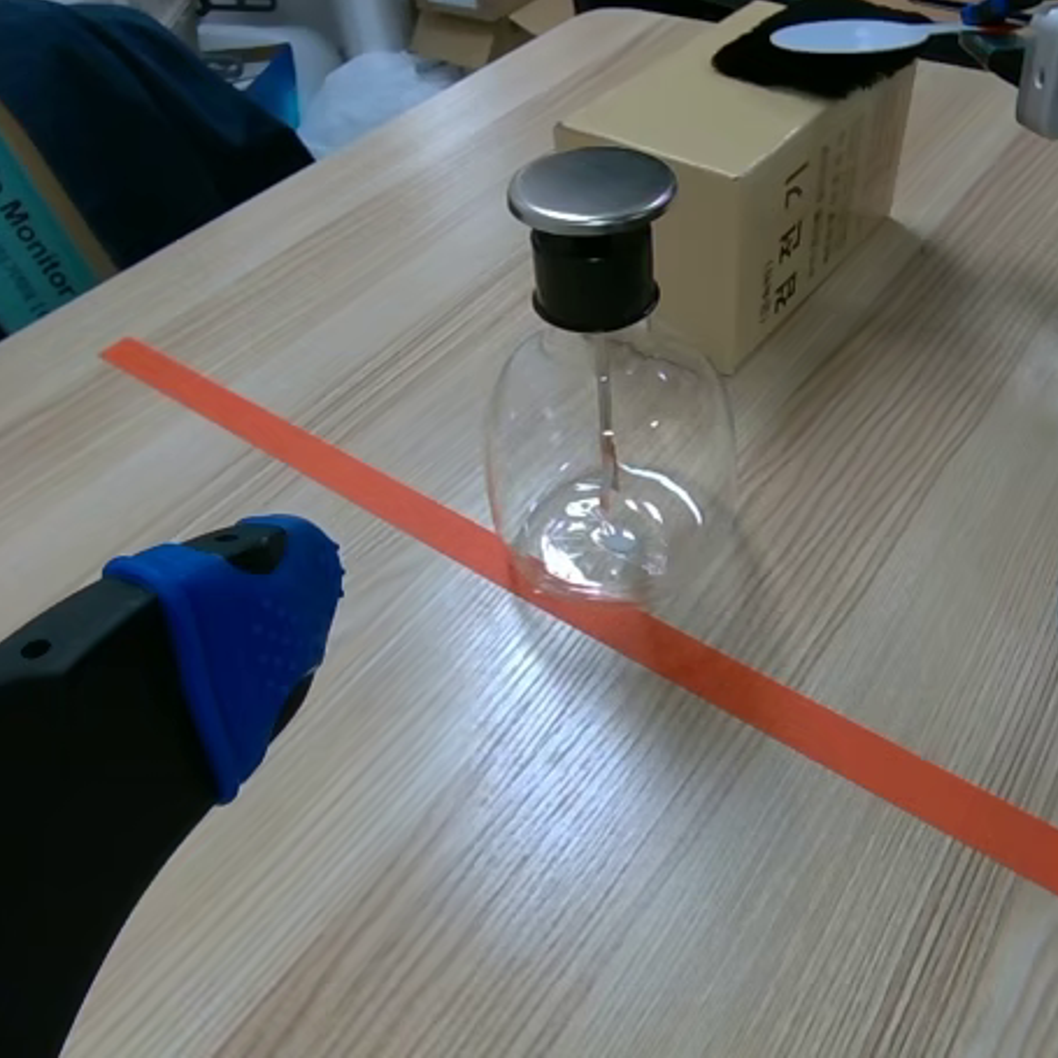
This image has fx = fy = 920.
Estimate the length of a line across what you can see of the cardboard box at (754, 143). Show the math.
Actual size ~ 13.0 cm
Edges: (692, 42), (831, 270)
Apparent size = sqrt((831 - 692)**2 + (270 - 42)**2) = 267 px
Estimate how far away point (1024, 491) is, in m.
0.378
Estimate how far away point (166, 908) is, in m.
0.285
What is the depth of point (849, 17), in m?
0.419
